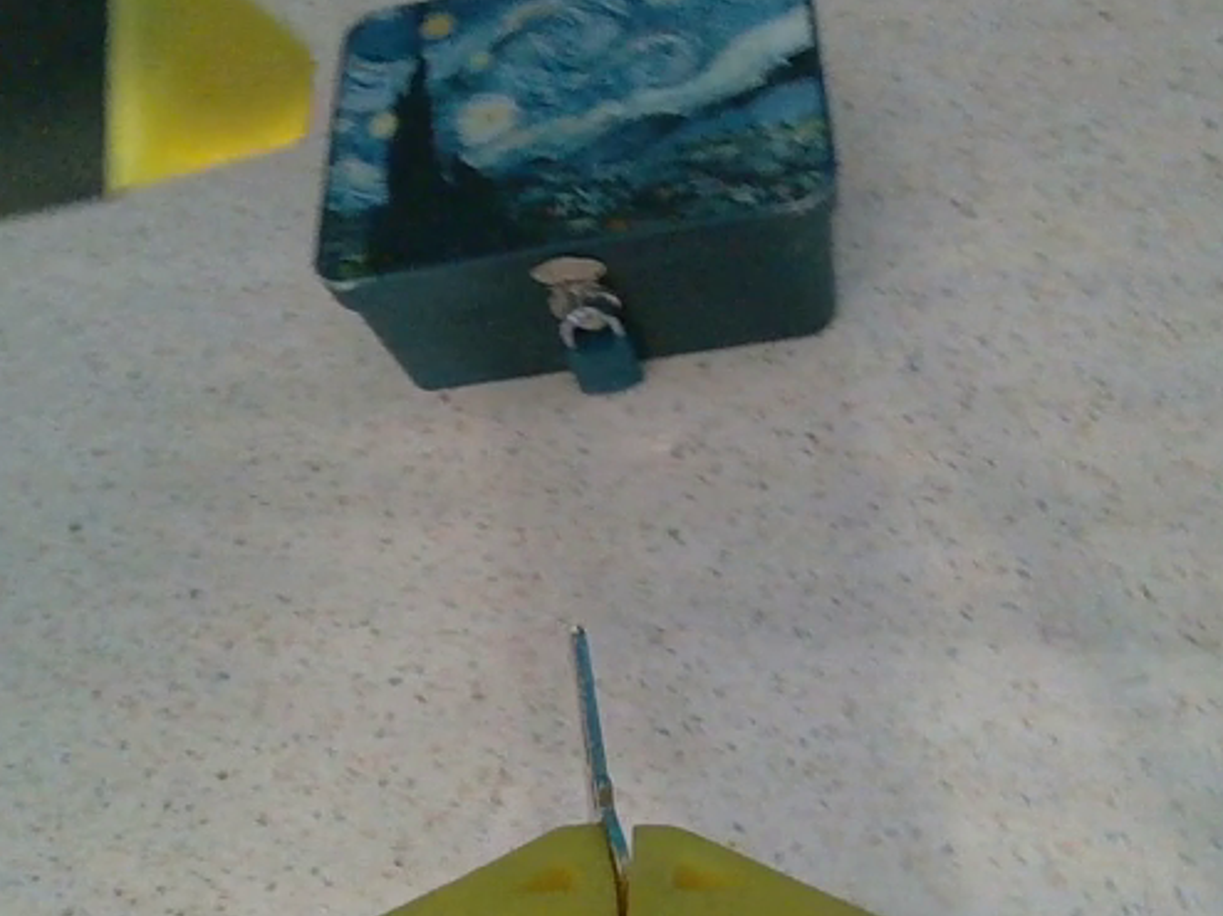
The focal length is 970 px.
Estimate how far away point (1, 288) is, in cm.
47.5
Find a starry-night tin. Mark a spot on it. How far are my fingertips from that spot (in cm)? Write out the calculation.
Where the fingertips would meet: pixel (624, 880), depth: about 9.3 cm
Starry-night tin: pixel (583, 174), depth: about 31.3 cm
Forward = object depth - fingertip depth = 31.3 - 9.3 = 22.0 cm
Right of the fingertips: about -1.0 cm
Down from the fingertips: about -14.6 cm
Total distance = sqrt(forward^2 + right^2 + down^2) = sqrt(22.0^2 + (-1.0)^2 + (-14.6)^2) = 26.4 cm
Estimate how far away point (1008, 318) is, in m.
0.34
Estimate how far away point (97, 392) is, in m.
0.43
